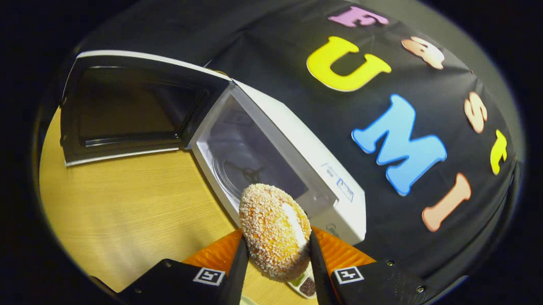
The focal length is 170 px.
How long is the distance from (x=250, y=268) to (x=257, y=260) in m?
0.25

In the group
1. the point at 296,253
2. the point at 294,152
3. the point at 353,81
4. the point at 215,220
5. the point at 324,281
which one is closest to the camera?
the point at 324,281

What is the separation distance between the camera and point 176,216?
256 millimetres

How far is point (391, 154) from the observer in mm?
489

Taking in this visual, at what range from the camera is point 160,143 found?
0.31 metres

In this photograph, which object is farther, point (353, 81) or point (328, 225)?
point (353, 81)

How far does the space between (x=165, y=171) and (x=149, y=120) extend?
13.5cm

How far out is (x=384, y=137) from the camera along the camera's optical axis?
1.653 ft

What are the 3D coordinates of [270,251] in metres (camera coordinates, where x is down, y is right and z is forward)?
(0.079, -0.002, 0.097)

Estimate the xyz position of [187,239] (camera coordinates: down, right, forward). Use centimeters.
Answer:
(18.0, -16.0, 23.4)

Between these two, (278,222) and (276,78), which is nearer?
(278,222)

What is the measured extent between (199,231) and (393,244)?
2.420 ft

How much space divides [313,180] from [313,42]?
0.72 m

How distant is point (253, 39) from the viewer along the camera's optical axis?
0.64m

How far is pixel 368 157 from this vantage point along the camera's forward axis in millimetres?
534

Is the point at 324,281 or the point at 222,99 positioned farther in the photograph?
the point at 222,99

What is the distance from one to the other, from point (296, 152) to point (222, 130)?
0.28 metres

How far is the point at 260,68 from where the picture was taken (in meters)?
0.68

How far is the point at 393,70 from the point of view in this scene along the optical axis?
45.3cm

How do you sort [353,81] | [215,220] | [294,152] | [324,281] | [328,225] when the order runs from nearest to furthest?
[324,281], [328,225], [294,152], [215,220], [353,81]

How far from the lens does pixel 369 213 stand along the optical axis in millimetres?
520

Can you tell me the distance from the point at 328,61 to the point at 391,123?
38.7 cm

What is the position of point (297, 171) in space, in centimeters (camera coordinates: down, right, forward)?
(3.3, 3.9, 24.6)
